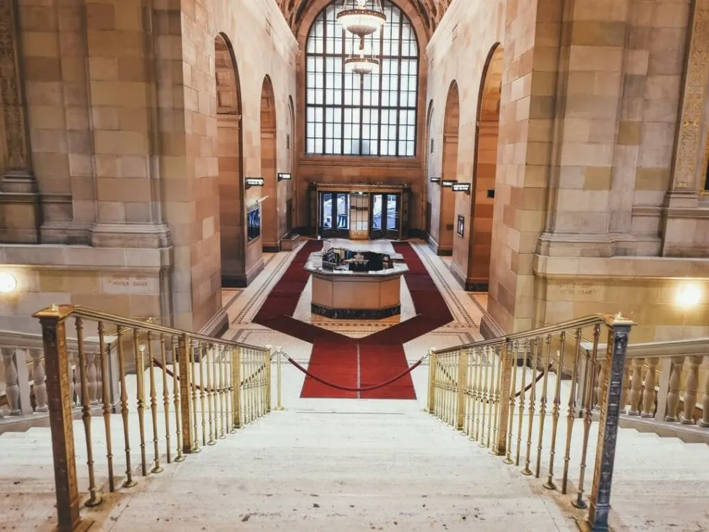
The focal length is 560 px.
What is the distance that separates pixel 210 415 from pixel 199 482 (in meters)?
1.38

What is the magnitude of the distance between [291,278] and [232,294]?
6.90 ft

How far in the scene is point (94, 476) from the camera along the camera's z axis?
289 cm

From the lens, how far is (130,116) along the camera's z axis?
23.4 feet

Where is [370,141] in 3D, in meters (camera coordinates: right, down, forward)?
(0.62, -4.92, 22.09)

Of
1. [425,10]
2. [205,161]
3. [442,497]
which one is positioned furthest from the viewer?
[425,10]

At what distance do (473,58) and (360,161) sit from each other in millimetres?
9763

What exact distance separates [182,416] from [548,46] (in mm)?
6204

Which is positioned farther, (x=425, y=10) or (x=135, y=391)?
(x=425, y=10)

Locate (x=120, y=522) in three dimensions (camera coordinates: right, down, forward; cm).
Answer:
(-105, 115, 251)

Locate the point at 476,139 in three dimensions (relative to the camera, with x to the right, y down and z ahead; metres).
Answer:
(2.60, -2.68, 11.84)

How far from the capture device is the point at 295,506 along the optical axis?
2693 millimetres

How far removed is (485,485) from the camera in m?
2.99

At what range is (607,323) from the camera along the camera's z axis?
250 centimetres

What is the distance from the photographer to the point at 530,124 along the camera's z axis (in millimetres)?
7191

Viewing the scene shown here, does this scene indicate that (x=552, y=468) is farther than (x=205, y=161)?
No

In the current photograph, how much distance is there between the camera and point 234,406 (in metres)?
5.20

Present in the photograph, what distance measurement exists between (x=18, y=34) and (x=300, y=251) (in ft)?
37.5

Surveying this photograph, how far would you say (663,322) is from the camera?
7.50 meters

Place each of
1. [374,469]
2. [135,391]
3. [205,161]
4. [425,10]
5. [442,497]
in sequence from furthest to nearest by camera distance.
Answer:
[425,10] → [205,161] → [135,391] → [374,469] → [442,497]

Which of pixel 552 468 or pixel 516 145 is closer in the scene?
pixel 552 468

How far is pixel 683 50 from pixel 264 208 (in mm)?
11395

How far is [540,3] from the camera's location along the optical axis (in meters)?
6.98
